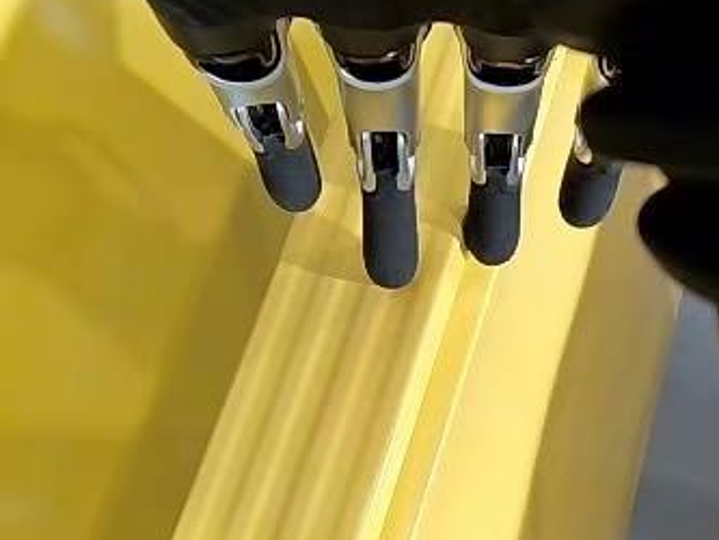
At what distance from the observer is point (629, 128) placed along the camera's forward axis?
62mm

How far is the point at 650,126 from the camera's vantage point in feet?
0.20

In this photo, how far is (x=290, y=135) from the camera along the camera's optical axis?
0.15 meters

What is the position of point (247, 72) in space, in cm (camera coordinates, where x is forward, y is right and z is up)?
(12.9, -2.0, 3.5)

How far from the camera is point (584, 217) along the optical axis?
16.6 centimetres

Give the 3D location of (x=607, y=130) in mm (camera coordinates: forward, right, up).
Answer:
(65, 24, 13)

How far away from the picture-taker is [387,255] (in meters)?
0.16

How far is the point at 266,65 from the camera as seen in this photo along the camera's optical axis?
0.13 meters

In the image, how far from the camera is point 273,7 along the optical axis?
91mm

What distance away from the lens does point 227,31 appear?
107 mm

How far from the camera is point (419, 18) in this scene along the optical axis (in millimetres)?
85
